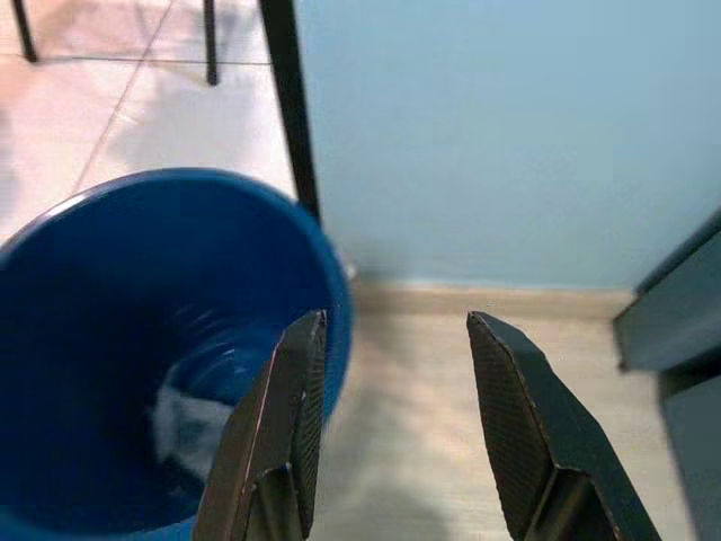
Checking: how far is the surface at (366,191) from the surface at (301,88)? Report lengths in millimeters. 135 millimetres
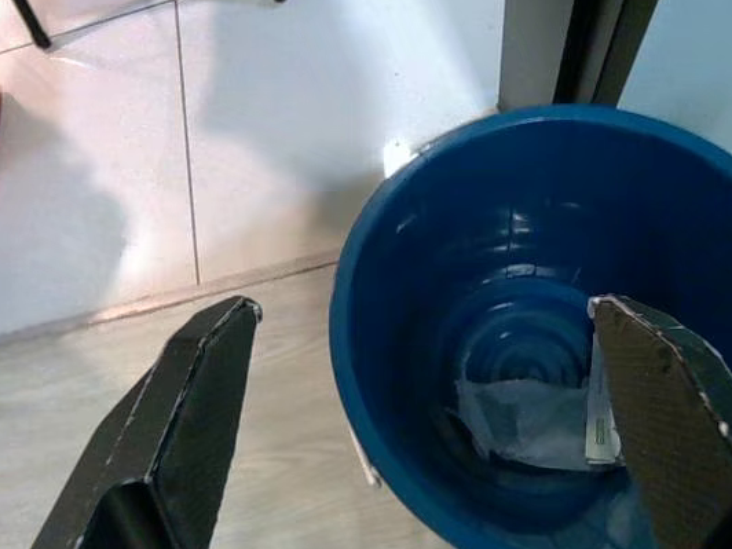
Checking: how far is the surface at (291,260) from the surface at (275,478)? Report lengths in millimeters. 262 millimetres
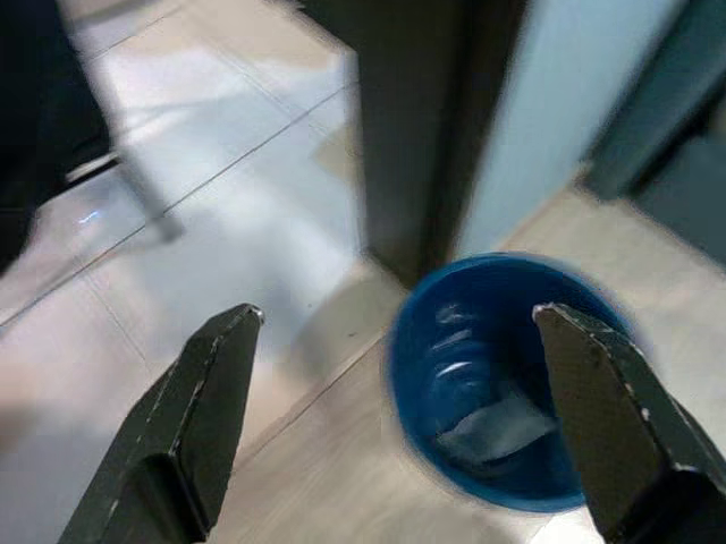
Checking: how far is the surface at (568,316) from the surface at (706,472)? Report lengths in millimeters. 40 millimetres
